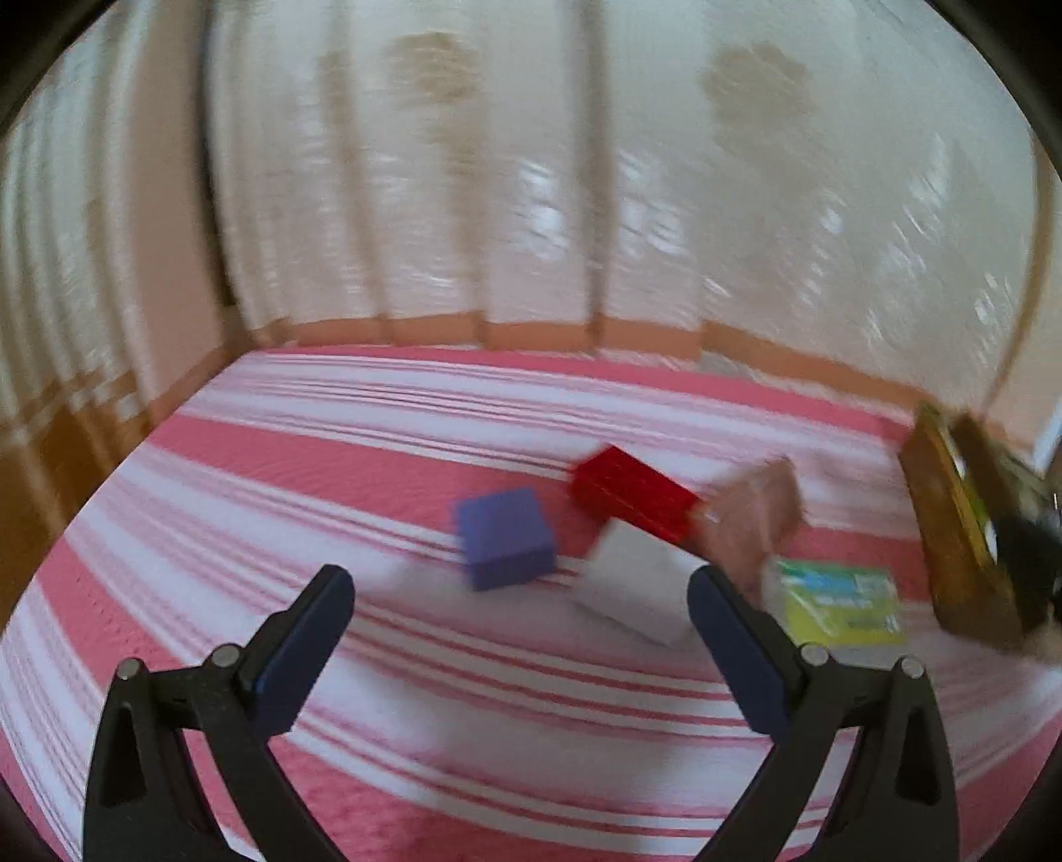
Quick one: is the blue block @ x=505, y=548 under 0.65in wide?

nope

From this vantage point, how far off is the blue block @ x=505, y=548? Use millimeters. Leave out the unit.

165

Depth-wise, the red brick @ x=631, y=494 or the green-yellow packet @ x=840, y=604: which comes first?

green-yellow packet

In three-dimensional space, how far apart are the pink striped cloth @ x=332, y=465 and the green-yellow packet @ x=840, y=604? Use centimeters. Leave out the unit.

28.3

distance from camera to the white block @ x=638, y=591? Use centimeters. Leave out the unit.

14.4

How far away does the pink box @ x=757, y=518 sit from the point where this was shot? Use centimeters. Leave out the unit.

15.6

